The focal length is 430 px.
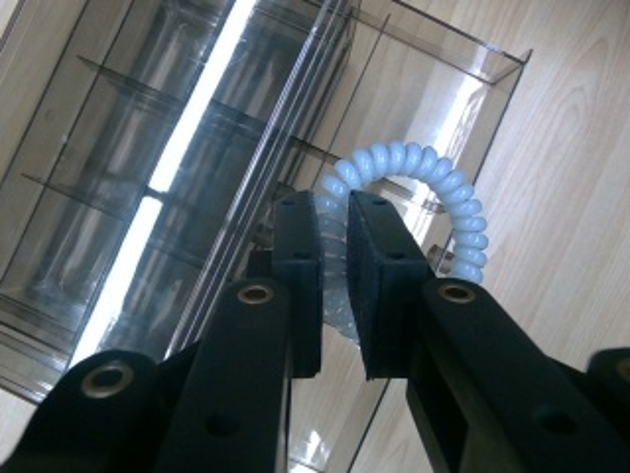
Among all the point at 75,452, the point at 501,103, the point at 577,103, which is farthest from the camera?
the point at 577,103

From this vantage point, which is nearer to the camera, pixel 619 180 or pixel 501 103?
pixel 501 103

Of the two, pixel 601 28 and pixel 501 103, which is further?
pixel 601 28

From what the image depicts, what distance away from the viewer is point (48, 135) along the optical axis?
9.31 inches

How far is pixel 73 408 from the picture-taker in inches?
2.09

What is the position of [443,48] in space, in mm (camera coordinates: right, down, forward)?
(62, -90, 206)

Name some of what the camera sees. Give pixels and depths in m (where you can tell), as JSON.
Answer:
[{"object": "pale spiral hair tie", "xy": [436, 182]}, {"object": "box", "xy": [128, 178], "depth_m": 0.273}]

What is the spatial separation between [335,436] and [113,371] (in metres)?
0.250

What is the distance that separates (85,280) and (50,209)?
0.163ft

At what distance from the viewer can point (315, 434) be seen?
279 millimetres

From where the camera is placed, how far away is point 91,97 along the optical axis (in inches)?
10.13

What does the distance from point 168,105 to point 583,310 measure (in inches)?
11.94

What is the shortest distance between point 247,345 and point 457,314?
0.116 ft

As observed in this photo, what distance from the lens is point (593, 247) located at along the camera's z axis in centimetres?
28.7

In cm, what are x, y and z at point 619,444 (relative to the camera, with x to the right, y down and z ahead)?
(3.4, 2.3, 4.9)

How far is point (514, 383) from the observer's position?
2.25 inches

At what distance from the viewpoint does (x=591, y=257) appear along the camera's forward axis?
0.287 metres

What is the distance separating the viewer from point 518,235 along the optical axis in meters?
0.287
